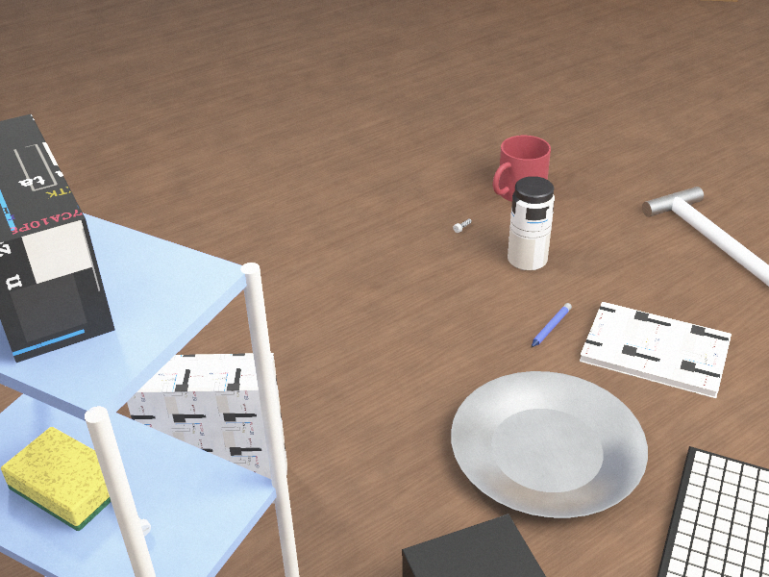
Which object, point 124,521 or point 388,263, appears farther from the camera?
point 388,263

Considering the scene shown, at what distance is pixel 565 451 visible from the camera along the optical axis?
116.6 centimetres

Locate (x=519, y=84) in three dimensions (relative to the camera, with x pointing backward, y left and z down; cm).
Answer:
(-198.1, -29.0, -43.9)

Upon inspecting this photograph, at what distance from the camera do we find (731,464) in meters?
1.129

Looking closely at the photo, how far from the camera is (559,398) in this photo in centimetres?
123.1

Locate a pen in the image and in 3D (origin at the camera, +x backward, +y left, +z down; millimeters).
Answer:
(551,324), at (-1348, -244, 53)

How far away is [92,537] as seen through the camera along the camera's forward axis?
778mm

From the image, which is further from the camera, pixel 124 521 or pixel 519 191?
pixel 519 191

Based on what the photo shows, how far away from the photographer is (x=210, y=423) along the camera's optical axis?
3.369ft

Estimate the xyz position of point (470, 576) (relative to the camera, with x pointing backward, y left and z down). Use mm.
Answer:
(-951, -89, 297)

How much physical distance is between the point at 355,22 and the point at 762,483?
154.5 centimetres

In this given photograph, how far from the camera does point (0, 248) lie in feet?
1.790

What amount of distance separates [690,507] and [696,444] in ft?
0.392

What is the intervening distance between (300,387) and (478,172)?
24.63 inches

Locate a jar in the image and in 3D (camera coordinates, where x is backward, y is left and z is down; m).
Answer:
(531, 223), at (-1.404, -0.223, -0.099)

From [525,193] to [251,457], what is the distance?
1.936 feet

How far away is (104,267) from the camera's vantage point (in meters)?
0.674

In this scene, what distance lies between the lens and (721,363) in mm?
1273

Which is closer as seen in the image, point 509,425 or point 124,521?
point 124,521
